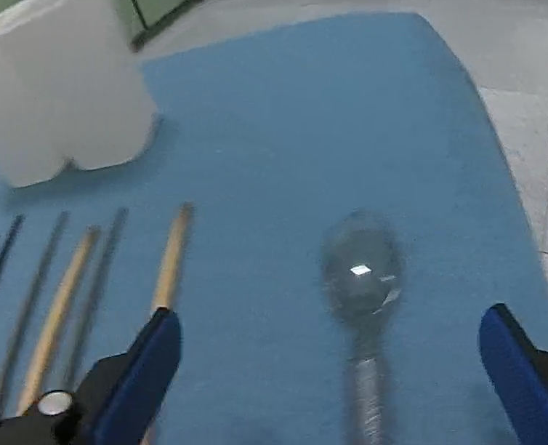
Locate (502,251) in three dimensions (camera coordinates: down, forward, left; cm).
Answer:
(1.4, 17.6, -9.9)

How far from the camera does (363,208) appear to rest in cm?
21.4

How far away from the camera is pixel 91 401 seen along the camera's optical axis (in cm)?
7.6

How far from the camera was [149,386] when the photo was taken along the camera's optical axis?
3.64 inches

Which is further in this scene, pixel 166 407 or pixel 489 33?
pixel 489 33

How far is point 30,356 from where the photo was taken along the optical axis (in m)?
0.211

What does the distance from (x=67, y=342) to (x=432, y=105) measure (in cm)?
24.7

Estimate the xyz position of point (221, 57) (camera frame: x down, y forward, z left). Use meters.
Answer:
(-0.141, 0.366, 0.048)

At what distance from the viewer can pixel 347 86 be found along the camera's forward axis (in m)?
0.287

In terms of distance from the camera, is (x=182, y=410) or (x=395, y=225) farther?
(x=395, y=225)

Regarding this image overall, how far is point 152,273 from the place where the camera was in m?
0.226

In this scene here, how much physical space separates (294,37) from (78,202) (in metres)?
0.218

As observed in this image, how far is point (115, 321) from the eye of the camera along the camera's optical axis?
21.2 cm

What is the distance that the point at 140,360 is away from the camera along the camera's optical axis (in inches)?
3.56

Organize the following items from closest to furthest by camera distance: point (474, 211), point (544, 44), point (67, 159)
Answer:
point (474, 211)
point (67, 159)
point (544, 44)

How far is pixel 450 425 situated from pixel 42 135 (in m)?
0.304

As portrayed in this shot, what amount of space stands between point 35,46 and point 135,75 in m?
0.078
